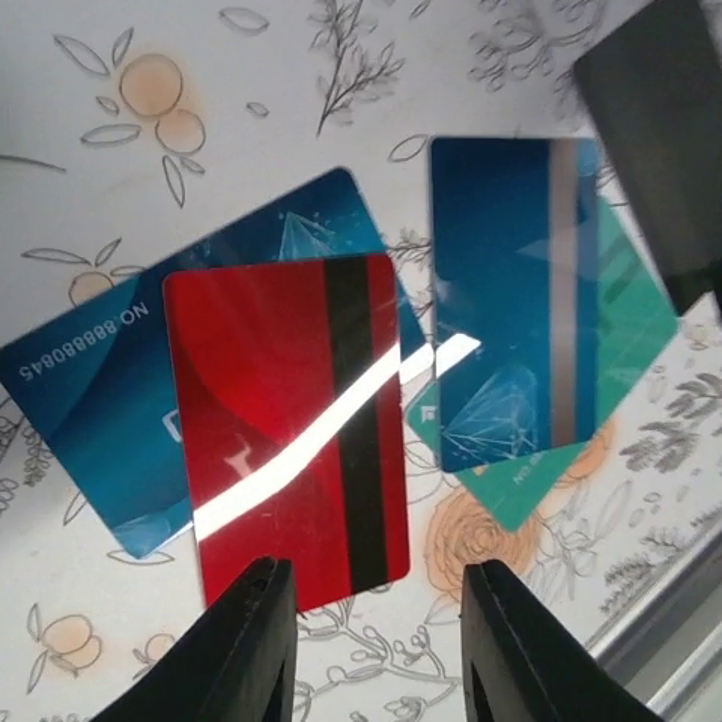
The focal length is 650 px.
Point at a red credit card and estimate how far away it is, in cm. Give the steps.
Location: (280, 327)
Edge pixels: (277, 264), (308, 607)
Span in pixels = √((308 − 277)² + (607 − 264)²) = 344 px
Real span ≈ 8.5 cm
Distance from the camera = focal length × real span ÷ span in pixels = 650 × 8.5 ÷ 344 = 16.1 cm
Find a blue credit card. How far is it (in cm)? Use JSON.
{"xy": [86, 369], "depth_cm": 13.1}
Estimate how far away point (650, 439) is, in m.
0.207
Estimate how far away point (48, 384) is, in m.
0.129
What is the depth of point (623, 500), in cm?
20.6
